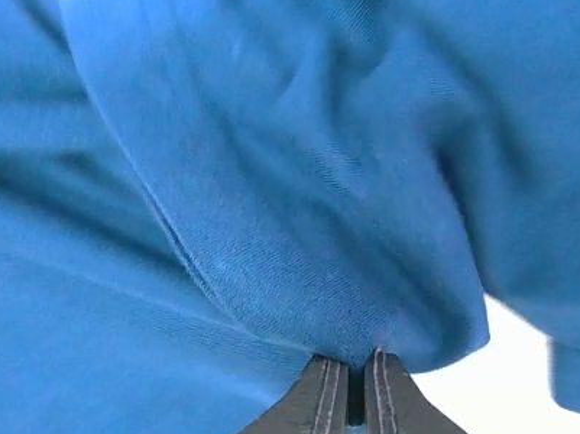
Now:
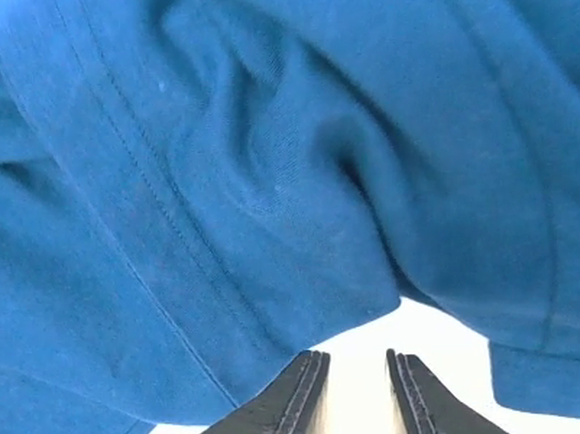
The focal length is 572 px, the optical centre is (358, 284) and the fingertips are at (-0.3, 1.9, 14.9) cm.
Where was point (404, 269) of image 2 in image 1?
[489, 266]
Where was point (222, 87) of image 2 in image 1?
[309, 56]
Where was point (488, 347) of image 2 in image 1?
[552, 349]
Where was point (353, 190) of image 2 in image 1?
[445, 178]
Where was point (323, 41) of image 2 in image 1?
[433, 10]
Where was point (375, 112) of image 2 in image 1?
[475, 93]
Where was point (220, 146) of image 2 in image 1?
[304, 122]
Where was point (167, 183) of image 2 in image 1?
[242, 165]
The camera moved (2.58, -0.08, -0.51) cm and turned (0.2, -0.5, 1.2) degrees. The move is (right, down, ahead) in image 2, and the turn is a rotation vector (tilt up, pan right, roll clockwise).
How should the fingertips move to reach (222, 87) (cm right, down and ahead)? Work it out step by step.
Match in image 1: (309, 56)
Lens distortion: small
With the camera's turn undone = (309, 56) rotated by (-0.2, 0.5, -1.2) degrees = (309, 60)
Parallax in x = 309 − 222 = 87 px
Pixels from centre = 309 − 358 = -49 px
Depth = (focal length × move right − pixels from centre × move ahead) / parallax = (572 × 2.58 − (-49) × (-0.51)) / 87 = (1475.76 − 24.99) / 87 = 1450.77 / 87 = 16.7 cm
Right of the camera = (x − centre x) × depth / focal length = (222 − 358) × 16.7 / 572 = -4.0 cm
Down from the camera = (y − centre y) × depth / focal length = (87 − 284) × 16.7 / 572 = -5.8 cm
From the fingertips = (right, down, depth) − fingertips = (-4.0, -5.8, 16.7) − (-0.3, 1.9, 14.9) = (-3.7, -7.7, 1.8) cm
Would closing now pinch that exact spot? no
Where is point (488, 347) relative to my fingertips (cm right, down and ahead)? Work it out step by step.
Match in image 1: (552, 349)
Lens distortion: small
With the camera's turn undone = (552, 349) rotated by (-0.2, 0.5, -1.2) degrees = (559, 347)
Parallax in x = 559 − 488 = 71 px
Pixels from centre = 559 − 358 = 201 px
Depth = (focal length × move right − pixels from centre × move ahead) / parallax = (572 × 2.58 − 201 × (-0.51)) / 71 = (1475.76 − (-102.51)) / 71 = 1578.27 / 71 = 22.2 cm
Right of the camera = (x − centre x) × depth / focal length = (488 − 358) × 22.2 / 572 = 5.0 cm
Down from the camera = (y − centre y) × depth / focal length = (347 − 284) × 22.2 / 572 = 2.4 cm
From the fingertips = (right, down, depth) − fingertips = (5.0, 2.4, 22.2) − (-0.3, 1.9, 14.9) = (5.3, 0.5, 7.3) cm
Would closing now pinch that exact spot? no
